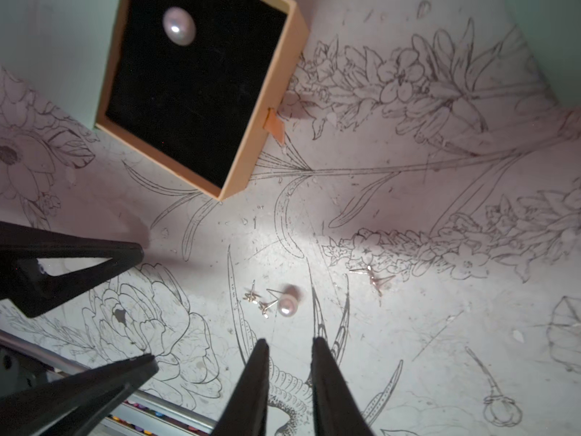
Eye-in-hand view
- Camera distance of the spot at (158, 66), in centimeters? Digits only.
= 12.5
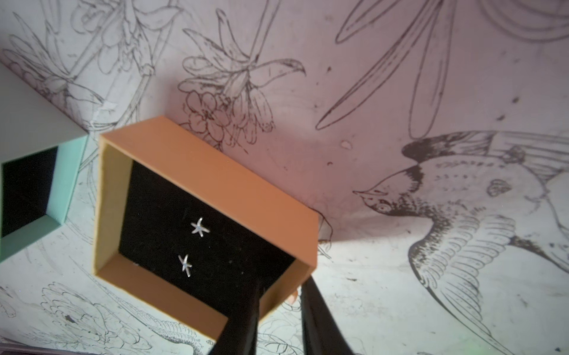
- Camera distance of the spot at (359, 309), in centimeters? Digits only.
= 12.6
